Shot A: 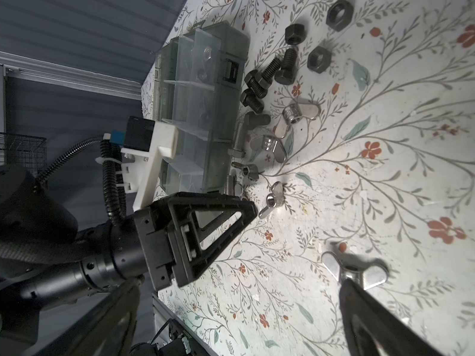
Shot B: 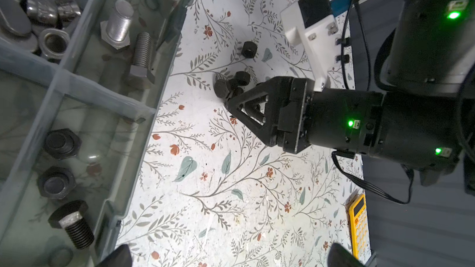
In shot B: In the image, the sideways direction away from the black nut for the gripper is right.
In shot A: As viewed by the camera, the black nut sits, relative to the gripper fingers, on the right.
